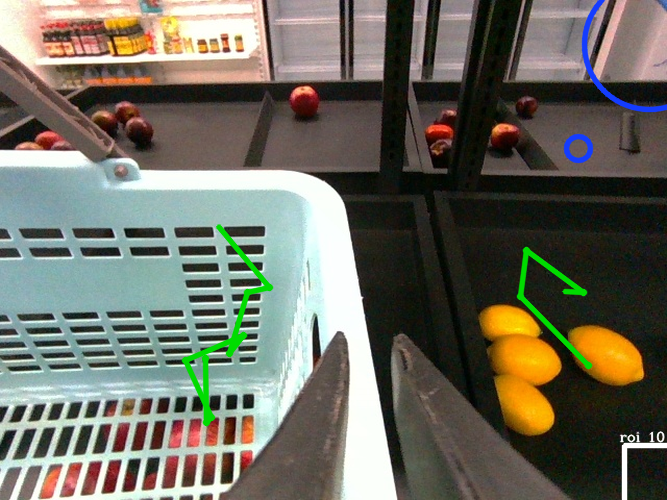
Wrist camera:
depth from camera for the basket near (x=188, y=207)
23.4 centimetres.
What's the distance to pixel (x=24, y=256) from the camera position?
24.4 centimetres.
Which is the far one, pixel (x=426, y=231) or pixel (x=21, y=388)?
Pixel (x=426, y=231).
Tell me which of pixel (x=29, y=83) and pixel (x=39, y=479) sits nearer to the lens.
Pixel (x=29, y=83).
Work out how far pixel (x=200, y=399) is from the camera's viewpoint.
34.9 centimetres.
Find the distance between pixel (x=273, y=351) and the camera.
33.3 centimetres.
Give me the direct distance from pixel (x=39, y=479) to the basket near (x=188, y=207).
24.3 centimetres.
